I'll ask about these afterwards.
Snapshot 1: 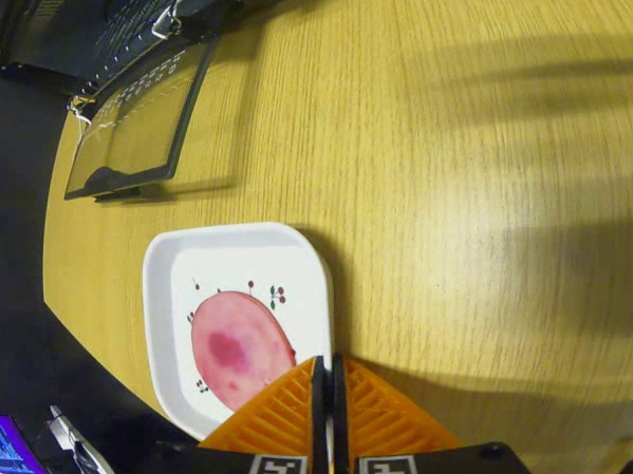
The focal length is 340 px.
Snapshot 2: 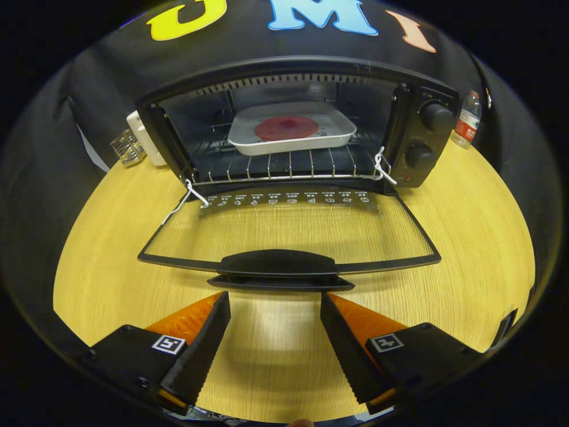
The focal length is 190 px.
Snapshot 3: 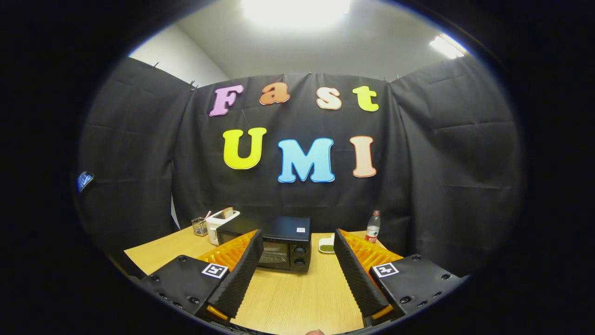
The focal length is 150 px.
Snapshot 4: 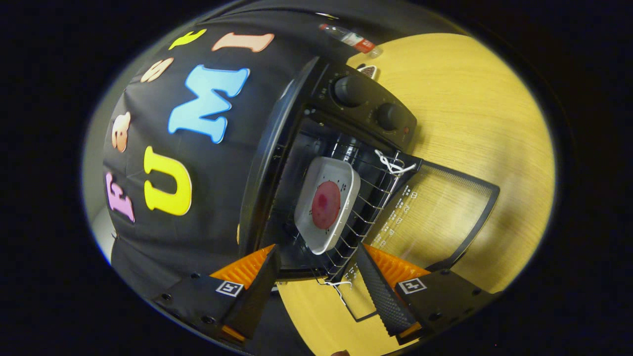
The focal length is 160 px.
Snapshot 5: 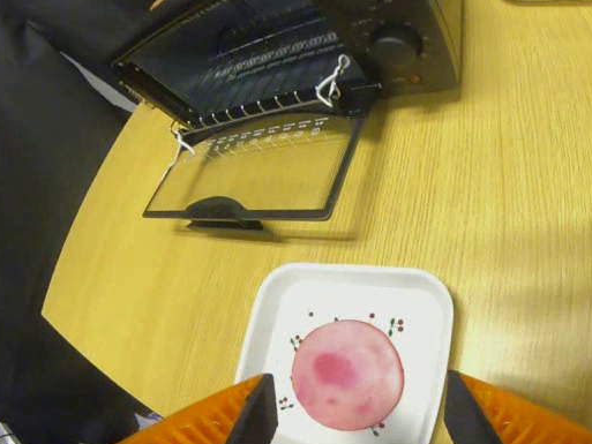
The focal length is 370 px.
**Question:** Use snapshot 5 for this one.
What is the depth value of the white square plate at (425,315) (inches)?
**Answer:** 8.4

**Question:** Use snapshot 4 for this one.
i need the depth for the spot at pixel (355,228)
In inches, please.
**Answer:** 7.8

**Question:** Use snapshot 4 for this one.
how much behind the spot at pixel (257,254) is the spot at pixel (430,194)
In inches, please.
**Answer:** 1.9

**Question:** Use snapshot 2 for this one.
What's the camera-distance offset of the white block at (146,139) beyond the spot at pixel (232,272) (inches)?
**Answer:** 4.8

